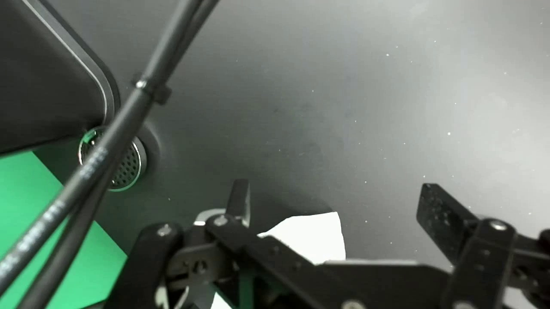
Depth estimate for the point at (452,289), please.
It's 7.5 centimetres away.
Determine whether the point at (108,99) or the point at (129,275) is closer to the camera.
The closer one is the point at (129,275).
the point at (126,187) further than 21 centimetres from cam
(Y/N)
Y
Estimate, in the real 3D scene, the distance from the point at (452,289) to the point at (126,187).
Close to 42.5 centimetres.
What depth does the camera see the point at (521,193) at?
Roughly 38.5 centimetres.
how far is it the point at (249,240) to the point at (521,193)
I get 42.0 centimetres.
